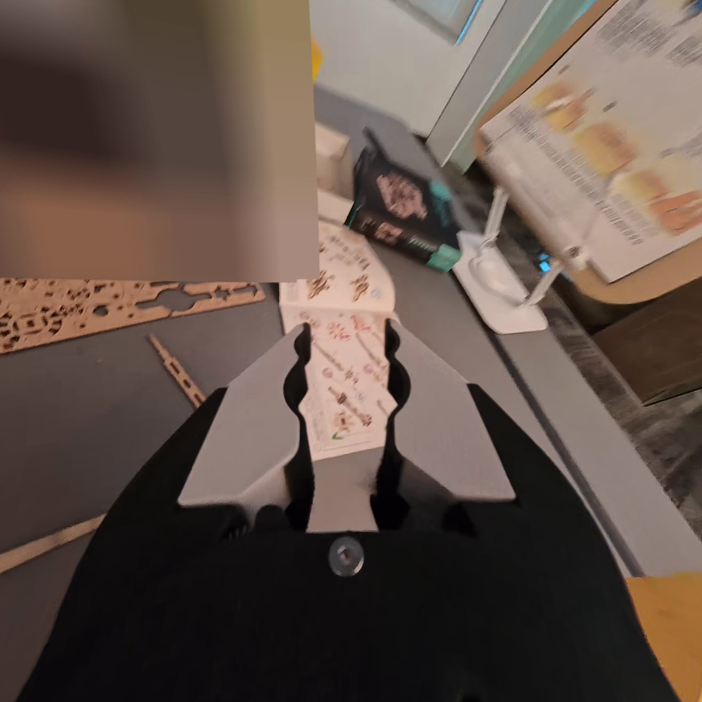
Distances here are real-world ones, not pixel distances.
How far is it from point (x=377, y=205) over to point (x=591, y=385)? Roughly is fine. ~2.2 m
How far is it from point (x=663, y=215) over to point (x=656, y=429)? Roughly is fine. ~2.6 m
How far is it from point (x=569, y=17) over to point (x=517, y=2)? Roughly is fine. ~0.4 m
